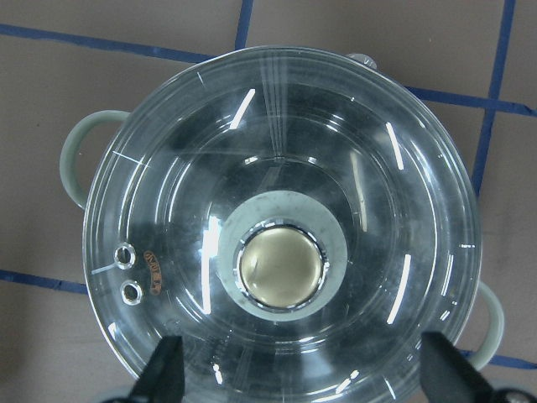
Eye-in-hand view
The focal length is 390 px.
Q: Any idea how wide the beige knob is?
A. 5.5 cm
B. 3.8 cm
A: B.
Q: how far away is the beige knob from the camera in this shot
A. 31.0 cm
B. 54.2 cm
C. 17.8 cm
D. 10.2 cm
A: C.
